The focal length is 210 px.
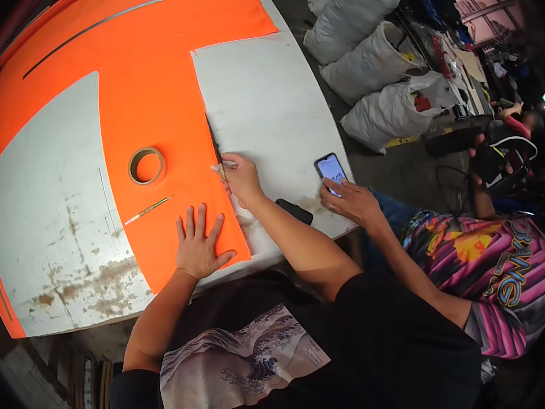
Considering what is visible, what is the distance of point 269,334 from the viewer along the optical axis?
0.704ft

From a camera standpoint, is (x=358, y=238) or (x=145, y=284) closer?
(x=145, y=284)

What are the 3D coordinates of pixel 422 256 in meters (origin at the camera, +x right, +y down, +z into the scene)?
(0.390, 0.135, 0.434)

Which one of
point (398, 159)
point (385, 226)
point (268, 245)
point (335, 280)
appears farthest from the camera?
point (398, 159)

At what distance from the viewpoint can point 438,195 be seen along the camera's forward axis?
1.741 metres

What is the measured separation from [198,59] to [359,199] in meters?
0.560

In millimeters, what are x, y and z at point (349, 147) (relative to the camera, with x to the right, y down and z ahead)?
(591, -443, 1492)

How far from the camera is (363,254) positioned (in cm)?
59.3

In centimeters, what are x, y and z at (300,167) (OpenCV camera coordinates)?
(7.1, -9.4, 53.4)

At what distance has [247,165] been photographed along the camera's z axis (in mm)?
436

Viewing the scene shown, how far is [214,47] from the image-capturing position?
46.2 cm

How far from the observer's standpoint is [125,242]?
41.4 centimetres

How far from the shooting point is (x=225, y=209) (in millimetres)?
482

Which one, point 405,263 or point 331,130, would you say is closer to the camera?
point 405,263

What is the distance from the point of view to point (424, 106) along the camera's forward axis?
93.6 cm

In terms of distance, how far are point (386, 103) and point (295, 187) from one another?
942mm

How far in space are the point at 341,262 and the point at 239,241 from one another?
0.237 meters

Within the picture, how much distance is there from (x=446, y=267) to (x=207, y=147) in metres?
0.648

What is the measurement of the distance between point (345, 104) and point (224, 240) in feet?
4.703

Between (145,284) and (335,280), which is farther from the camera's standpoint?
(145,284)

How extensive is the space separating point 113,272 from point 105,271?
0.029m

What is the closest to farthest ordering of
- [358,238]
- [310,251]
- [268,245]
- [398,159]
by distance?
[310,251] → [268,245] → [358,238] → [398,159]

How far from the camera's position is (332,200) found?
1.576ft
